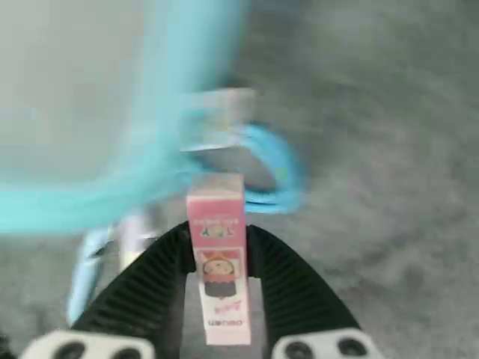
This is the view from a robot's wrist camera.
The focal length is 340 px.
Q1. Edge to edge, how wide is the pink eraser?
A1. 0.7in

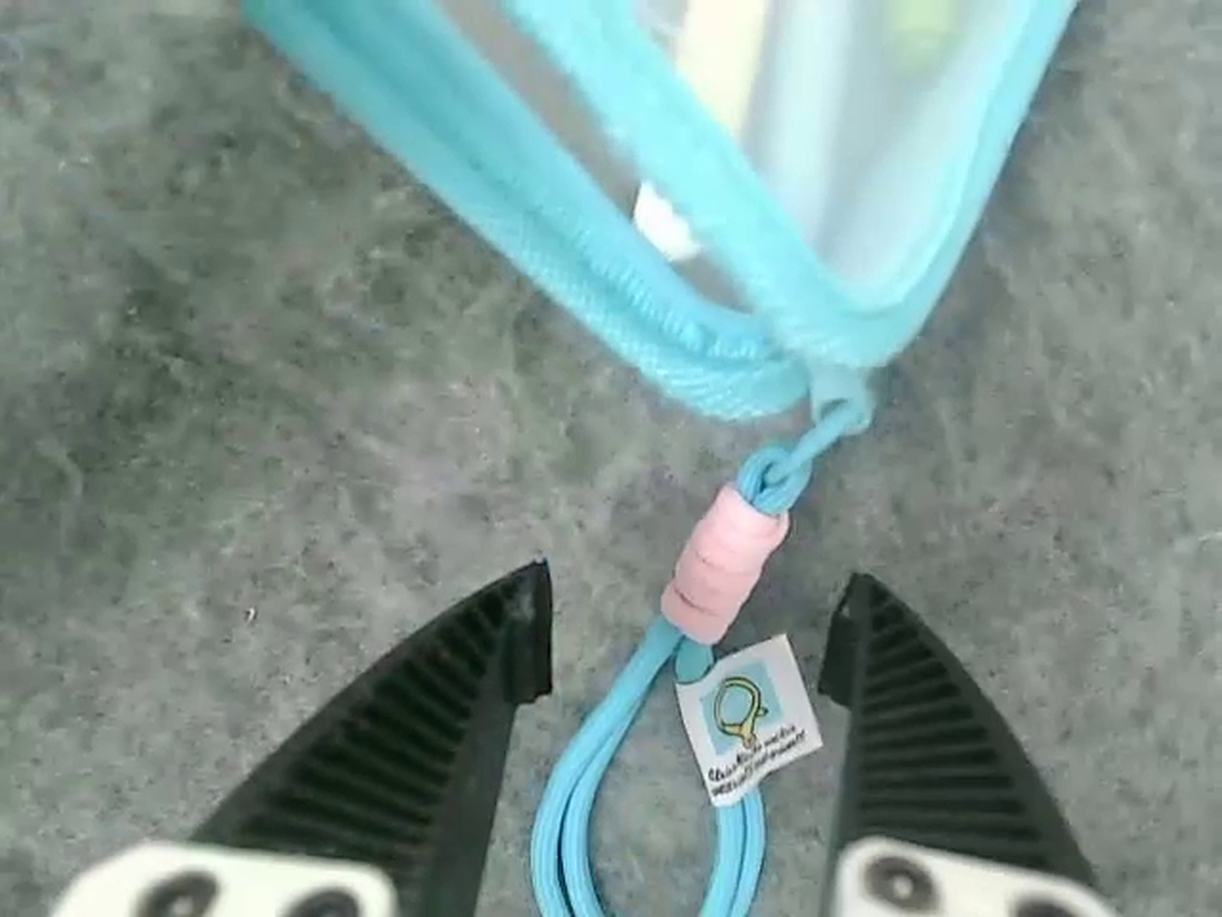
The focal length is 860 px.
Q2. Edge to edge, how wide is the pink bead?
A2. 0.6in

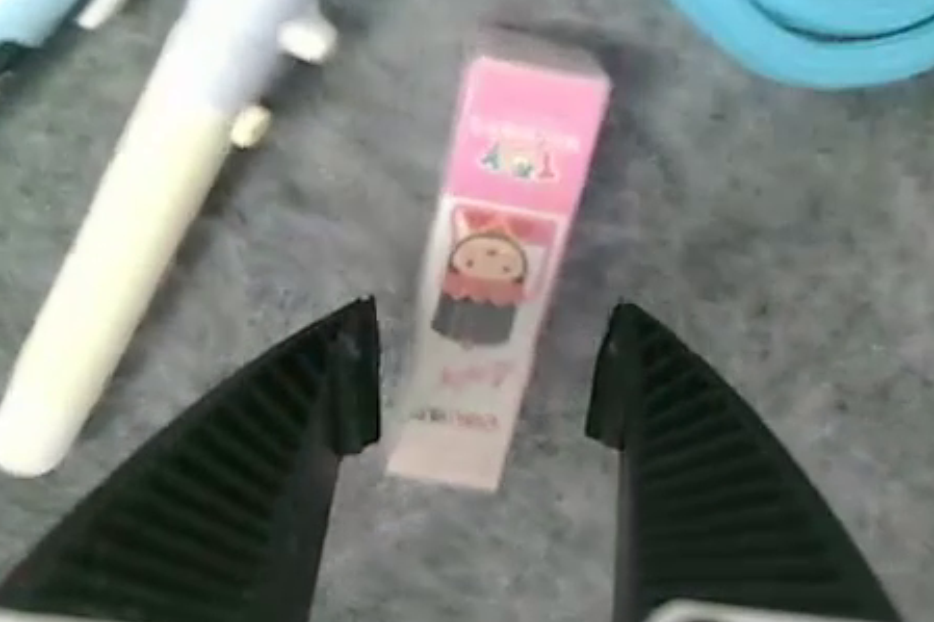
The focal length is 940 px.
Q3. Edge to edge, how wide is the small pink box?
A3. 0.7in

